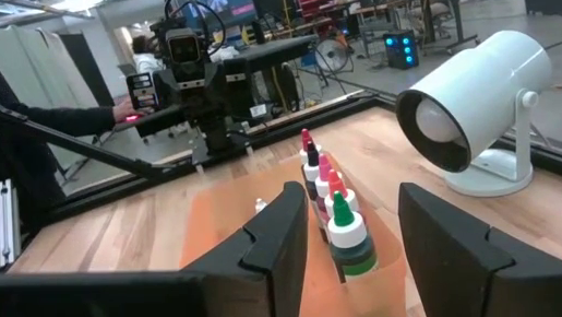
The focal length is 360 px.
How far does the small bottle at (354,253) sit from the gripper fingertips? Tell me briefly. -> About 164 mm from the small bottle at (354,253).
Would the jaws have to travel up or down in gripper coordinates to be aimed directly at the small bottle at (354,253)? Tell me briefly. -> Go down.
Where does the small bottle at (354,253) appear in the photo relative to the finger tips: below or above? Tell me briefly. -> In the photo, the small bottle at (354,253) is below the finger tips.
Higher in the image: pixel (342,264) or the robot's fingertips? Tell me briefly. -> In the image, the robot's fingertips appear higher than pixel (342,264).
